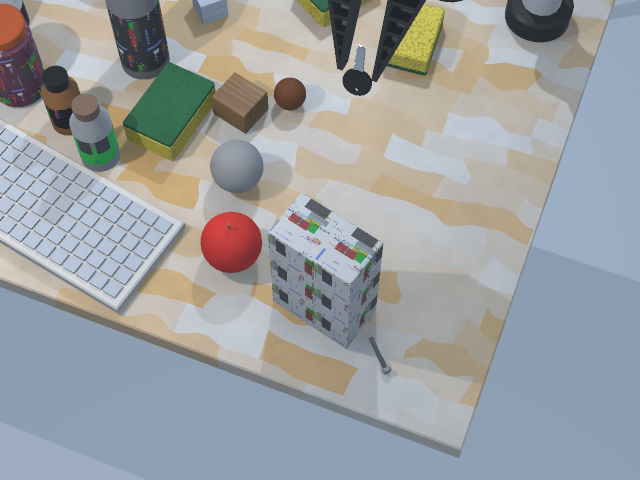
In camera coordinates, the sponge seen at <419, 42> has a depth of 1.38m.
Between the spot at <552, 207> and the ball seen at <236, 166>, the lens is nearest to the ball seen at <236, 166>.
The nearer to the camera, of the block seen at <240, 102> and the spot at <548, 455>, is the block seen at <240, 102>.
Between the spot at <629, 436> and the bottle seen at <59, 97>, the one closer to the camera is the bottle seen at <59, 97>.
As the crow flies, the ball seen at <236, 166> to the bottle seen at <59, 97> is 0.22m.
